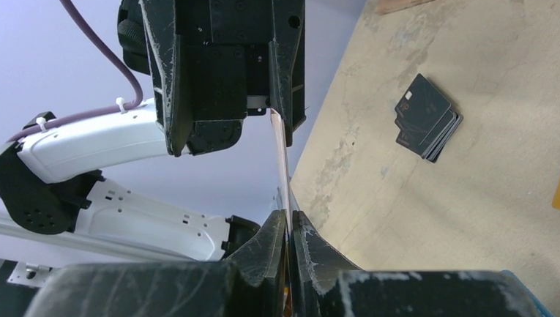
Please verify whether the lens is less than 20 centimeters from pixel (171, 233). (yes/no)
no
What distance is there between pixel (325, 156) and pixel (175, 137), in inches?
19 inches
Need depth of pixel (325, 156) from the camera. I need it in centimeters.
61 centimeters
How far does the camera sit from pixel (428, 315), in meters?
0.03 meters
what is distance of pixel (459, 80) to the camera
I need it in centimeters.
32 centimeters
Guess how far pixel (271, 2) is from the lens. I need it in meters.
0.19 meters
